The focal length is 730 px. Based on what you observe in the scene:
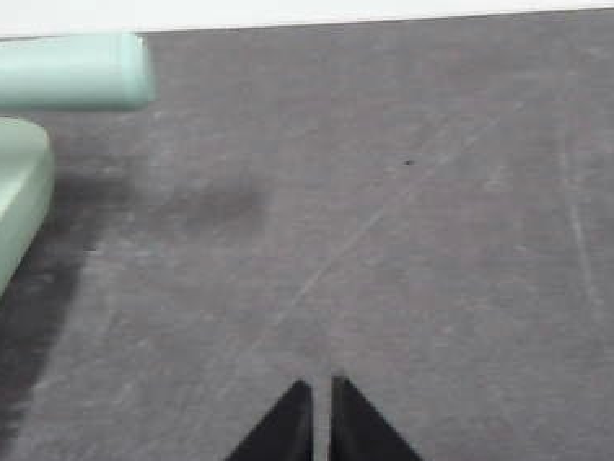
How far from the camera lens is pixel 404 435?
0.275m

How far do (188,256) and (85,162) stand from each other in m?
0.140

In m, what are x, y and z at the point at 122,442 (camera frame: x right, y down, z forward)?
(-0.069, 0.080, 0.279)

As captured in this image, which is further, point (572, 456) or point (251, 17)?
point (251, 17)

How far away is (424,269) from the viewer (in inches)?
14.23

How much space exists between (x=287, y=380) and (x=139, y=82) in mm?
135

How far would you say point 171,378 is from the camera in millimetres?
306

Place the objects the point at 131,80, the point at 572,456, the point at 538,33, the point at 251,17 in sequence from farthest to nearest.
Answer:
the point at 251,17 > the point at 538,33 > the point at 131,80 > the point at 572,456

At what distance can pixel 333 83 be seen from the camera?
57.3 cm

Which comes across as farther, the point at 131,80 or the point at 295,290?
the point at 295,290

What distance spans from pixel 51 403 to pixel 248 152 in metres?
0.228

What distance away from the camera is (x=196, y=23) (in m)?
0.703

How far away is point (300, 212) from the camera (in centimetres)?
41.3

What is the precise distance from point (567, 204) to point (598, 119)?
119mm

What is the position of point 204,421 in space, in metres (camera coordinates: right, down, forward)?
(-0.040, 0.074, 0.285)

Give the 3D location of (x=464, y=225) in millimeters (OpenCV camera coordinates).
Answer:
(85, -3, 393)

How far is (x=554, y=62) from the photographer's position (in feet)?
1.932

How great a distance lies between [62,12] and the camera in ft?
2.304

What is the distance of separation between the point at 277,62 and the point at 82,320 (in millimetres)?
341

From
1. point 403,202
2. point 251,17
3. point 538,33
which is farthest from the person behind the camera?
point 251,17

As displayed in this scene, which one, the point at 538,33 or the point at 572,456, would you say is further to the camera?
the point at 538,33

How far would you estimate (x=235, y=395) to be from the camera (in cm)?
29.6

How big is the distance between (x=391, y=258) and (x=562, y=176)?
0.132 m
